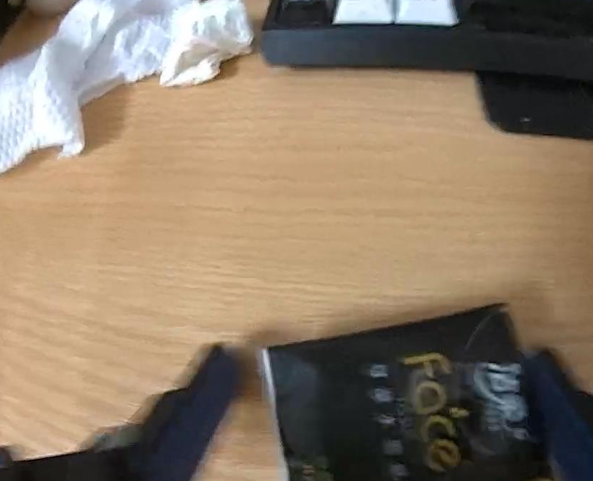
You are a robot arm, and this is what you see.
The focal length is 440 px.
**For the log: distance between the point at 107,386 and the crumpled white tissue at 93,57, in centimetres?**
14.8

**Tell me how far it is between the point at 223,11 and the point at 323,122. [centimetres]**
6.3

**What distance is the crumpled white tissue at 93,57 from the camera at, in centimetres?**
18.4

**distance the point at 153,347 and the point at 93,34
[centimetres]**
15.3

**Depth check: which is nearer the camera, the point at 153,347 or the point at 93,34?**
point at 153,347

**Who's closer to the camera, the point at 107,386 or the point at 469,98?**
point at 107,386

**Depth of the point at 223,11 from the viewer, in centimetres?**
15.8

